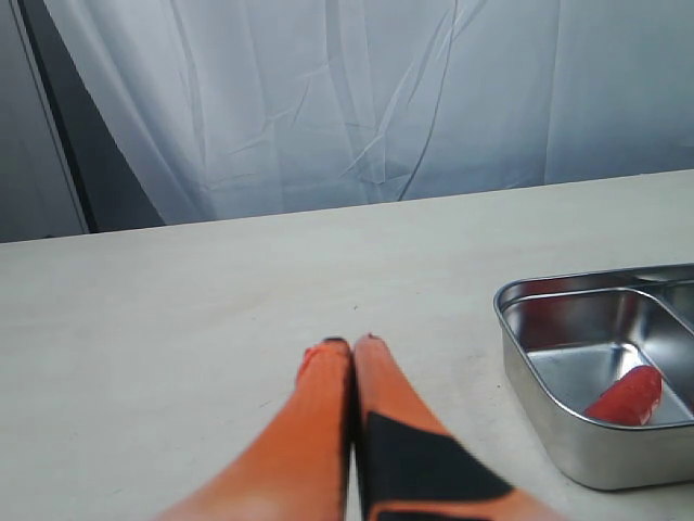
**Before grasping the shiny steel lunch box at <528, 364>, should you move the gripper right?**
yes

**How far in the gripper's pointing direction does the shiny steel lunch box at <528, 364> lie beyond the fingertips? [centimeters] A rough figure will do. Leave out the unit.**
19

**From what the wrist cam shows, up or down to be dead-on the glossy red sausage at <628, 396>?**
down

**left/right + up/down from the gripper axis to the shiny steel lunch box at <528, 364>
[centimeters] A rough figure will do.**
right: 11, down: 12

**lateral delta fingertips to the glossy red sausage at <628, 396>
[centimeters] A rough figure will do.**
right: 18

